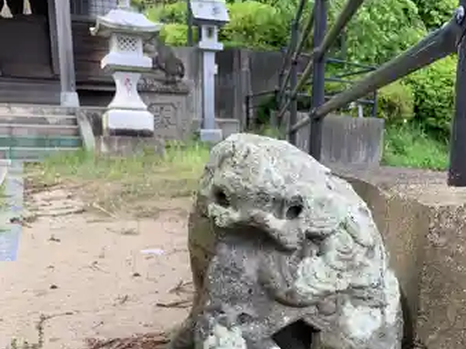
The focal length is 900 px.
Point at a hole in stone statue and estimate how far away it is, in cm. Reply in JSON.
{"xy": [296, 340], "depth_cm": 144.3}
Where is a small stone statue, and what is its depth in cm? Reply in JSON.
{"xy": [283, 305], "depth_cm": 137.4}
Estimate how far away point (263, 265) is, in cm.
136.3
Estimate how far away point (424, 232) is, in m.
1.446
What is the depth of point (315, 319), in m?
1.387
